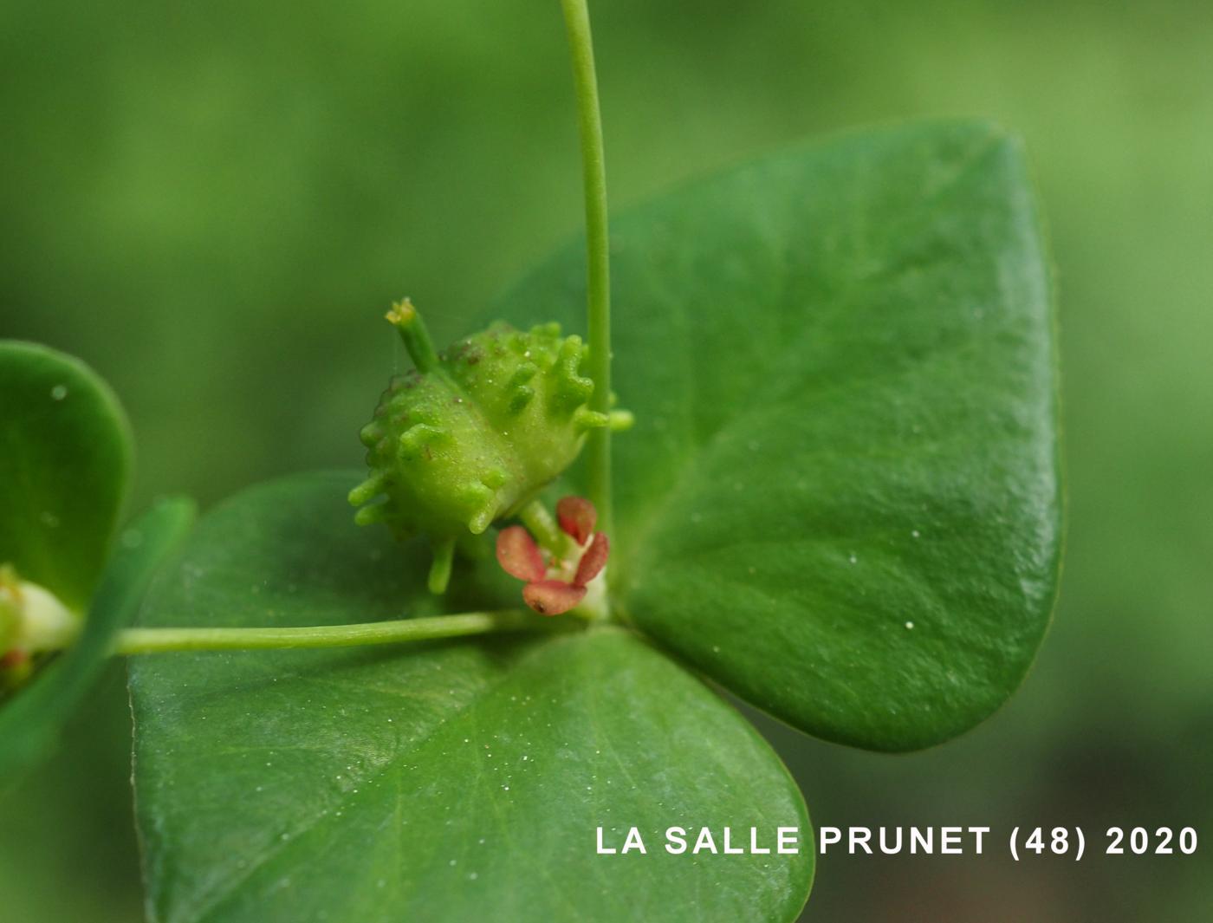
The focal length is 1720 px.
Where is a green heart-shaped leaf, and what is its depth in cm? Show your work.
Location: (839, 428)
Edge pixels: (814, 147), (867, 744)
Size in the image = √((867 − 814)² + (744 − 147)²) = 599 px
Real size ≈ 1.2 cm
Depth = focal length × real size / size in the image = 1720 × 1.2 / 599 = 3.4 cm
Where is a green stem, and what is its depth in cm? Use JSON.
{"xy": [333, 634], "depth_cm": 2.9}
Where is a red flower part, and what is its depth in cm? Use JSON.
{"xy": [555, 570], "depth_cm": 3.2}
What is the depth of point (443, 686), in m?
0.031
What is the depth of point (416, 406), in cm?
2.9
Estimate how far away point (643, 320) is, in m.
0.036
